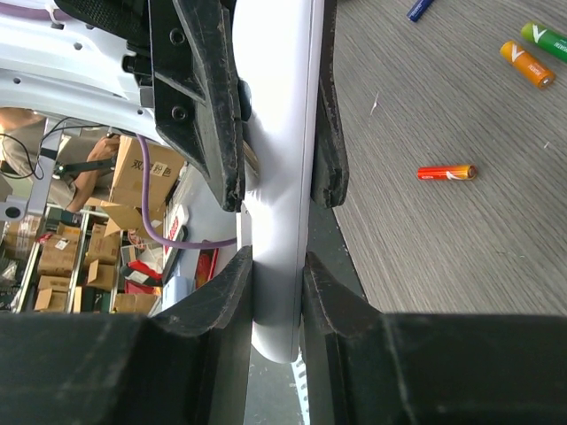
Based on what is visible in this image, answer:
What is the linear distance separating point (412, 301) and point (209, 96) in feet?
0.750

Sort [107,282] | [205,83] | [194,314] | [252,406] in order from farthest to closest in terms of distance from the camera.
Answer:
[107,282]
[252,406]
[205,83]
[194,314]

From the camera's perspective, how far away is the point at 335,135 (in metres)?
0.105

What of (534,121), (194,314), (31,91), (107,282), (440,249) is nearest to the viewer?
(194,314)

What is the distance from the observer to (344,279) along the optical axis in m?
0.333

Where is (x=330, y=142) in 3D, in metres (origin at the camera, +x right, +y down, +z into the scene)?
(0.014, -0.021, 0.104)

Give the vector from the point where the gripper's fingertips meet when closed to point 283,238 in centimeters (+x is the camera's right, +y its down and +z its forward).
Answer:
(0.2, -0.9, -3.7)

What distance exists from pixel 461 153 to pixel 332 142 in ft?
0.631

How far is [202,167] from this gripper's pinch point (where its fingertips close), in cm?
5.1

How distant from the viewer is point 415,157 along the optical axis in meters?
0.290

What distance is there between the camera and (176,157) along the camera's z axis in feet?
2.878

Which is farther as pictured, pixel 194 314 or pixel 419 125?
pixel 419 125

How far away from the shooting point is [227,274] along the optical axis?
107 millimetres

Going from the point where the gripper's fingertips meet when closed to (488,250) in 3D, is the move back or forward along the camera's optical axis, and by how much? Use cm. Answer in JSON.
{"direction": "forward", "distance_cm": 7.5}

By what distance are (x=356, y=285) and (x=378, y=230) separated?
55 mm

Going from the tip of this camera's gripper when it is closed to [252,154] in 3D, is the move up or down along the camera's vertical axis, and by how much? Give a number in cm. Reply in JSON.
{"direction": "up", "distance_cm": 3.6}

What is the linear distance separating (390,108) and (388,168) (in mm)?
60

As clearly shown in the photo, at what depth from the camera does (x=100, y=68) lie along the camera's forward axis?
10.50 inches

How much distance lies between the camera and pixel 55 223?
3.815 metres

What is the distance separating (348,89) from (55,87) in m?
0.296

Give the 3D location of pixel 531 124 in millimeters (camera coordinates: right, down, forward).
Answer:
(156, -56, 218)

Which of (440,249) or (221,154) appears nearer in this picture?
(221,154)

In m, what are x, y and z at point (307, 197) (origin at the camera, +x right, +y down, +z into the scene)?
(0.007, -0.005, 0.111)

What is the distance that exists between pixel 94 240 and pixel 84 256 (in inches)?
7.78

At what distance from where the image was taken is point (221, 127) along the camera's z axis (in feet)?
0.314

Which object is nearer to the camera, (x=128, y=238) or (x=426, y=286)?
(x=426, y=286)

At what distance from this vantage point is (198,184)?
77.2cm
